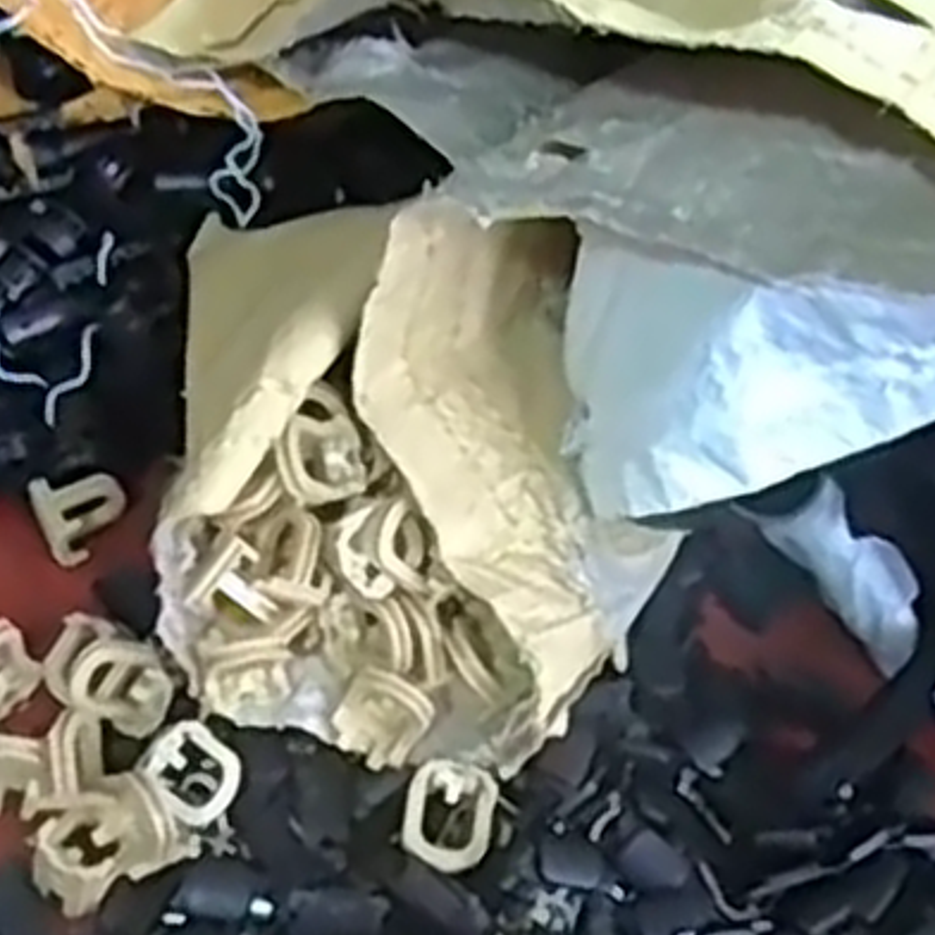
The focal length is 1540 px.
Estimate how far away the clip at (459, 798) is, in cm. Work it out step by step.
Endpoints: (451, 760), (451, 874)
Actual size ≈ 2.8 cm
Size in the image = 874 − 760 = 114 px
Depth = focal length × actual size ÷ size in the image = 1540 × 2.8 ÷ 114 = 37.8 cm
